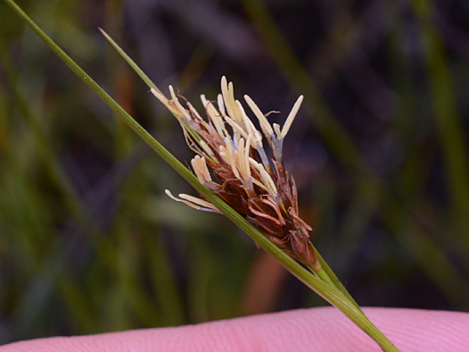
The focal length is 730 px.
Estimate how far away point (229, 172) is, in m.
0.04
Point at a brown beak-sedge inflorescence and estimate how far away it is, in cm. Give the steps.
Pixel: (244, 167)
Opposite edges: (171, 87), (317, 269)
Size in the image = √((317 − 171)² + (269 − 87)²) = 233 px
Real size ≈ 1.2 cm
Distance = focal length × real size / size in the image = 730 × 1.2 / 233 = 3.8 cm
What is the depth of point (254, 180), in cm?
3.7
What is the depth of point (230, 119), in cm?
3.7
